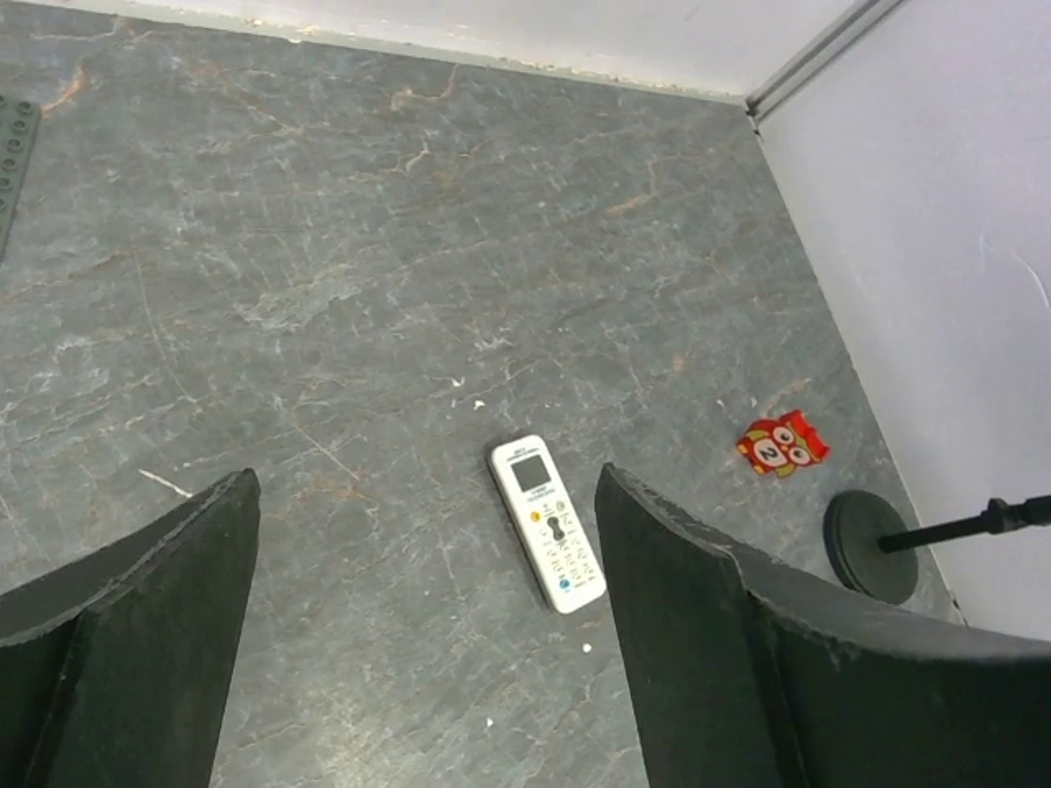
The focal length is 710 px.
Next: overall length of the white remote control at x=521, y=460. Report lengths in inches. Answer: It's 5.1 in long.
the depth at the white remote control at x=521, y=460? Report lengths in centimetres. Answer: About 54.1 cm.
